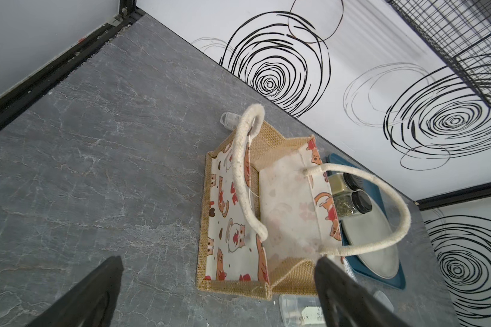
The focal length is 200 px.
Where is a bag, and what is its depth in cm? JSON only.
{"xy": [265, 209], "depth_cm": 38.2}
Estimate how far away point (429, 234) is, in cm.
74.0
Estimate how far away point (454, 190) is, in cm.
70.6
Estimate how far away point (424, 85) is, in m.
0.51
